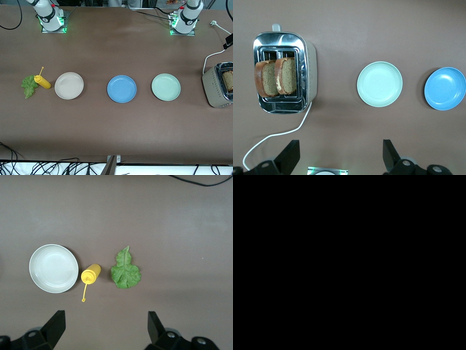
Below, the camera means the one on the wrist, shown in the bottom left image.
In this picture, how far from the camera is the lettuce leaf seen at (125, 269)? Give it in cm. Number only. 56.0
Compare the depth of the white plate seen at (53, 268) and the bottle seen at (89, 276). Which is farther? white plate
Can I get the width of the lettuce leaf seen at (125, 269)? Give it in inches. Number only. 3.8
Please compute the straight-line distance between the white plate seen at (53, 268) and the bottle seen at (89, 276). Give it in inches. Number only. 9.2
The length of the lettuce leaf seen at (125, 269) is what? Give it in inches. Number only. 5.5
